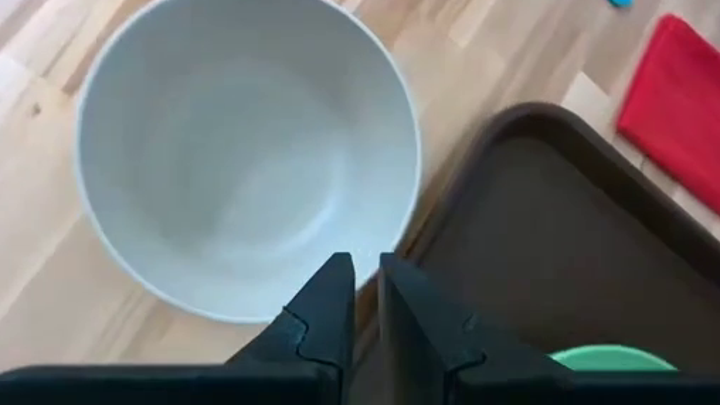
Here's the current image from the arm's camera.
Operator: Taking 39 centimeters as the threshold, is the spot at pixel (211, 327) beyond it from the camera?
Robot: no
